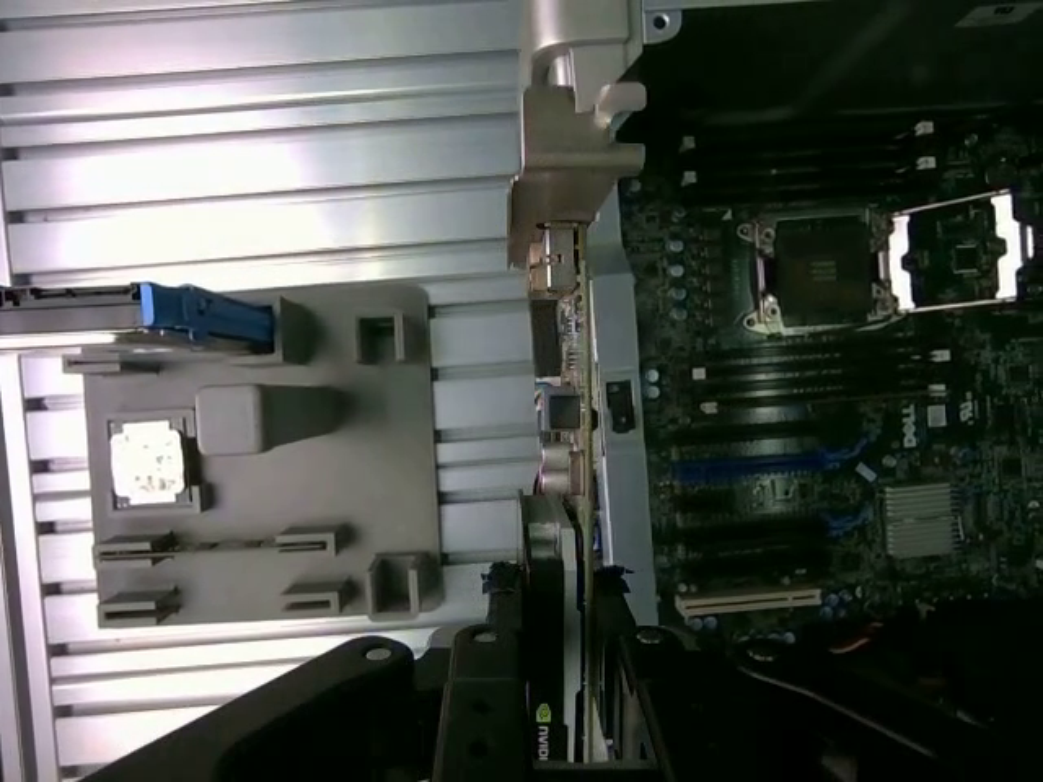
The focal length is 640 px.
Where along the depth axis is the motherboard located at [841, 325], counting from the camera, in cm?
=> 39.2
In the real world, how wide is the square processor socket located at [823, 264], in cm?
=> 6.5
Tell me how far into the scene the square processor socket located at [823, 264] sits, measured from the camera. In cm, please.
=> 39.1
